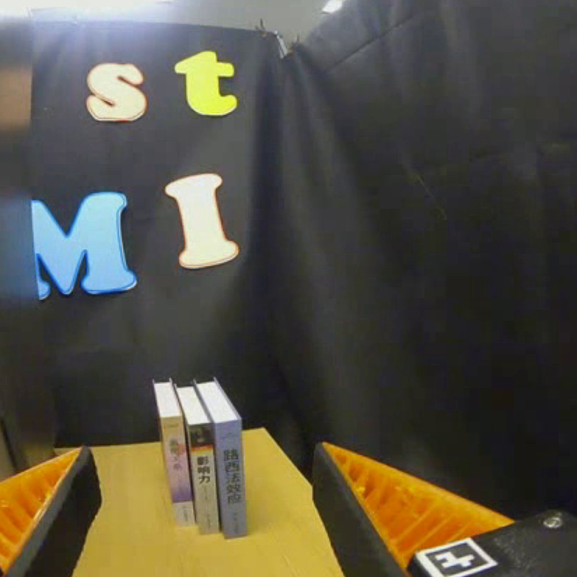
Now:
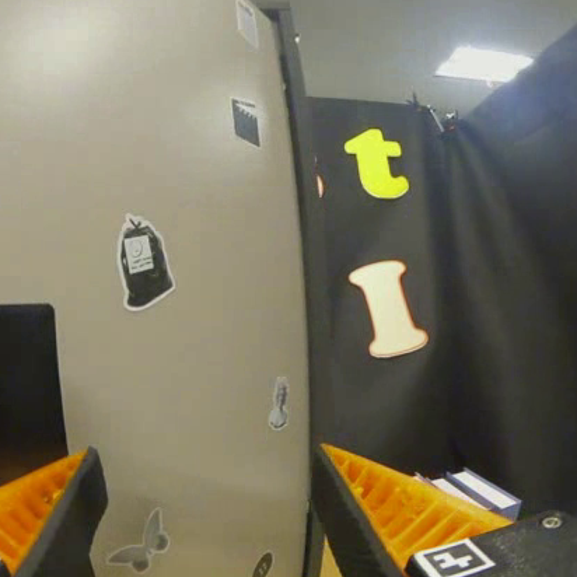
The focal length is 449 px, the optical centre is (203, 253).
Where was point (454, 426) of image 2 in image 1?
[272, 343]
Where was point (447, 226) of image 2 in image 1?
[273, 144]
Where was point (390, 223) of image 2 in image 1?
[212, 139]
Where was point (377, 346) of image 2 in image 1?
[187, 256]
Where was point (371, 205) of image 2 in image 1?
[196, 121]
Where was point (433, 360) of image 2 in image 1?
[245, 273]
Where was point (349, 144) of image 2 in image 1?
[180, 65]
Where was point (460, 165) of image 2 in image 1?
[292, 86]
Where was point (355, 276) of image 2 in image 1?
[170, 188]
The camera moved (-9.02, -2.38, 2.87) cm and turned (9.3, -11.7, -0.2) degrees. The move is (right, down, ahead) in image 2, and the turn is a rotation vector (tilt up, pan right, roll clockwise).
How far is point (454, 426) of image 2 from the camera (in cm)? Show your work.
Same point in image 1: (272, 343)
Lens distortion: too large to triangulate
Depth by eye: about 35.1 cm
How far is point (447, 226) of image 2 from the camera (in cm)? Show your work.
Same point in image 1: (273, 144)
Lens distortion: too large to triangulate
Depth by eye: about 43.0 cm
